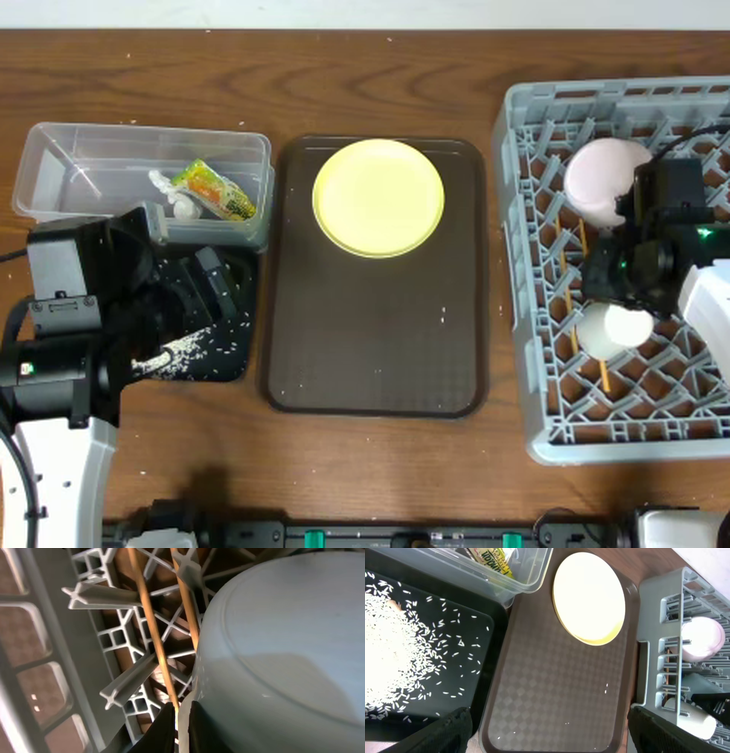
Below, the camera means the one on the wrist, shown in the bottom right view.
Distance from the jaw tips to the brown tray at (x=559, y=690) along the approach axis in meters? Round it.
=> approx. 0.20 m
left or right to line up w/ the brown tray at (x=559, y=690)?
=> right
